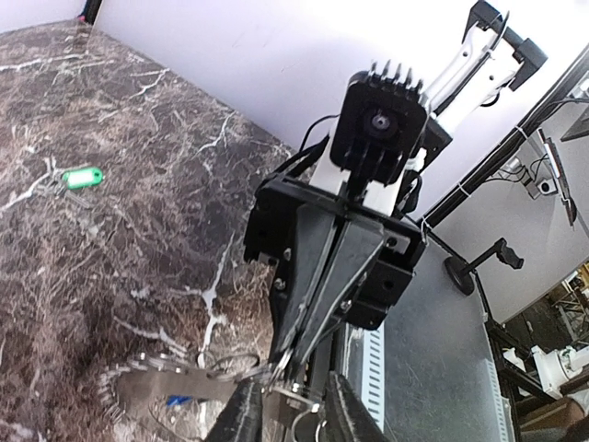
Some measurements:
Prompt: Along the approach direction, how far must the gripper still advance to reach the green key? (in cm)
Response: Approximately 22.1 centimeters.

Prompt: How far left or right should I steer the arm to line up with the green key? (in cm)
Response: It's 22.6 centimeters to the left.

